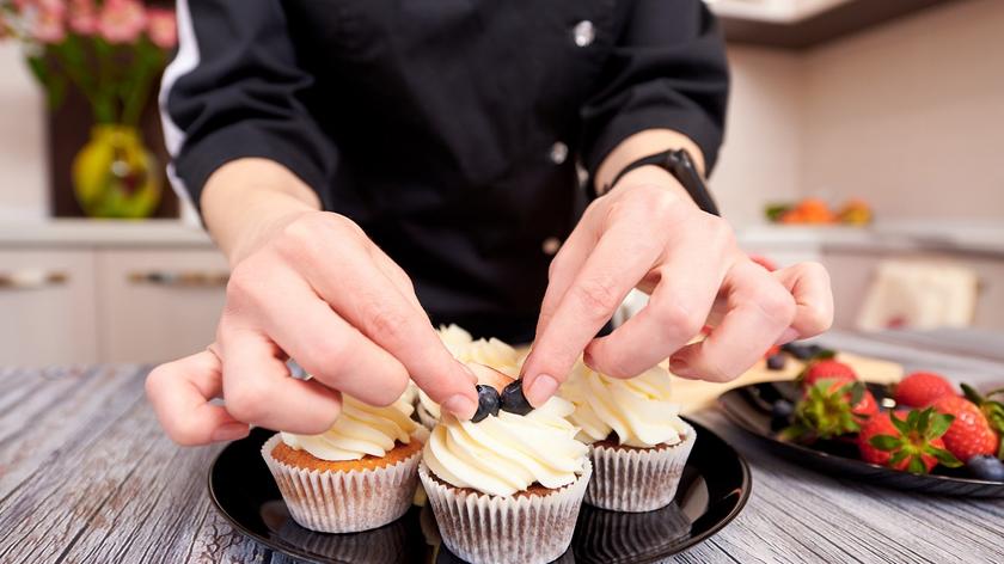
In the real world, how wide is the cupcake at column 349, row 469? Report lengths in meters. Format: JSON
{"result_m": 0.071}
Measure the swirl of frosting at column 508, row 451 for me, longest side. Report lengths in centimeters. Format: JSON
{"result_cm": 7.0}
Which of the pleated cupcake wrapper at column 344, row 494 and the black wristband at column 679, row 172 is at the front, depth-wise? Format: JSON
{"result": "pleated cupcake wrapper"}
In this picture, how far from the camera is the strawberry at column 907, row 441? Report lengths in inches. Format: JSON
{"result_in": 17.0}
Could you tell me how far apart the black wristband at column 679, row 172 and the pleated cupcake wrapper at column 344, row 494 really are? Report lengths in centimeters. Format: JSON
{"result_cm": 24.5}
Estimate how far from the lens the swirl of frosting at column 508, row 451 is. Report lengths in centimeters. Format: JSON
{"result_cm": 39.8}
